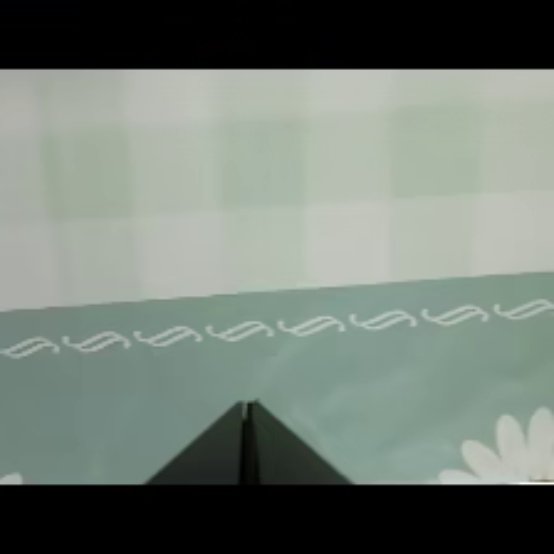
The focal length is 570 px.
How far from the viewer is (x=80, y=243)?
0.288 meters

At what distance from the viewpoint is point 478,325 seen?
0.305 metres

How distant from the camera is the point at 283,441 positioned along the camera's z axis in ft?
0.516

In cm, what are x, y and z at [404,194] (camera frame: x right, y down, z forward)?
(8.2, -5.7, 28.5)

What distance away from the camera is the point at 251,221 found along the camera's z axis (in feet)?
0.942

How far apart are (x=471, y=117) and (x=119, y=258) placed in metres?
0.187

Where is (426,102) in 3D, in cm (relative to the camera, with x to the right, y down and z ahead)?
(8.9, -9.9, 27.3)

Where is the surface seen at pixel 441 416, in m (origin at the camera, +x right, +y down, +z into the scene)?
(0.113, 0.061, 0.318)

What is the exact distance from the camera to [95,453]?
1.045 ft

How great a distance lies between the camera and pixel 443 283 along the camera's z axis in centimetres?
29.9

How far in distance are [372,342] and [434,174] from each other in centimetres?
9.2

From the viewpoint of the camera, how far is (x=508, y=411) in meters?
0.318

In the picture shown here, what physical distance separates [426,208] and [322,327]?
8.0 cm

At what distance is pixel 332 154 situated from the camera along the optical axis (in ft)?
0.915

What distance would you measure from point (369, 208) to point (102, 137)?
0.448ft

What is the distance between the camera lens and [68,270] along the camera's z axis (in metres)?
0.292

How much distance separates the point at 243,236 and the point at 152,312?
63 mm

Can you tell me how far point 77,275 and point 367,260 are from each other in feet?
0.492
